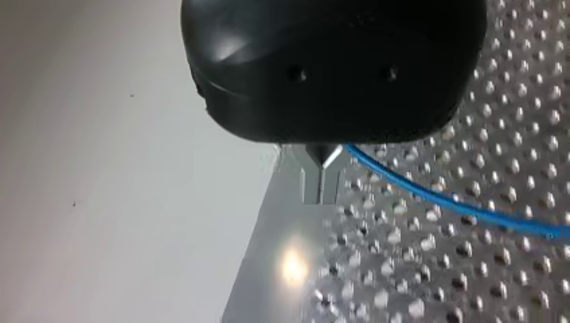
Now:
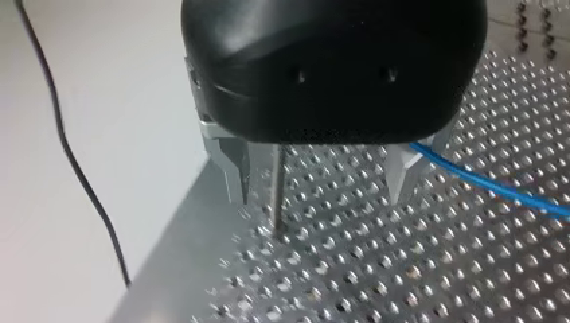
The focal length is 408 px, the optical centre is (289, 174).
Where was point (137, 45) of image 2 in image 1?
out of view
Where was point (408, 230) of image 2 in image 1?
[544, 32]
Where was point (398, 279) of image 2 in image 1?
[540, 77]
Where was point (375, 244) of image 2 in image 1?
[510, 52]
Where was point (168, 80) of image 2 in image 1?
out of view
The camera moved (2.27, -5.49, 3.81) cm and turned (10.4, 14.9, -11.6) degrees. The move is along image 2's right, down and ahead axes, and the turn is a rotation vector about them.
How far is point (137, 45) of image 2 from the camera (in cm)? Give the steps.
Same point in image 1: out of view, so can't triangulate
Depth ≈ 44.8 cm
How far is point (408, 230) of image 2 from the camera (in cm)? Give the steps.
Same point in image 1: (544, 32)
Lens distortion: small
With the camera's turn undone = (544, 32) rotated by (-10.4, -14.9, 11.6) degrees = (422, 158)
Disparity in y = 158 - 230 = -72 px
Pixels from centre = 158 - 174 = -16 px
Depth = (focal length * move down - pixels from centre * move ahead) / disparity = (408 * (-5.49) - (-16) * 3.81) / (-72) = (-2239.92 - (-60.96)) / (-72) = -2178.96 / (-72) = 30.3 cm
